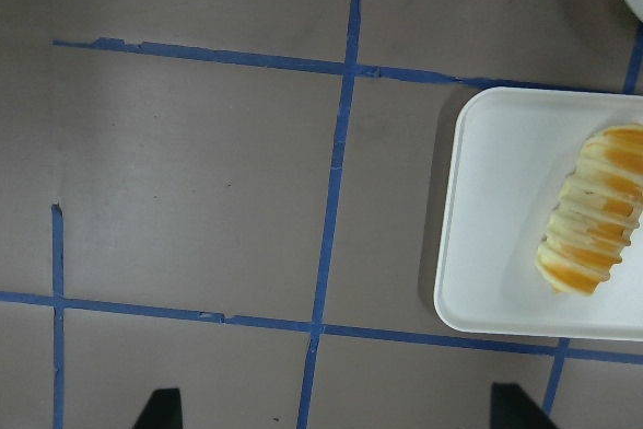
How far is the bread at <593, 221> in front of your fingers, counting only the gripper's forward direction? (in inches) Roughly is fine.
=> 10 inches more.
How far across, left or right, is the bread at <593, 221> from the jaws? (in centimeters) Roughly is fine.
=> 23 centimeters right.
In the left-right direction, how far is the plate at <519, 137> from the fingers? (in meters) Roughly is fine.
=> For the plate at <519, 137>: 0.18 meters right.
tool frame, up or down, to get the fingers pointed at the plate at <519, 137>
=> Move up.
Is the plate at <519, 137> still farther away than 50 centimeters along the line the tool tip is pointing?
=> no
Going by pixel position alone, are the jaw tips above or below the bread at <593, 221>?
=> The jaw tips appear below the bread at <593, 221> in the photo.
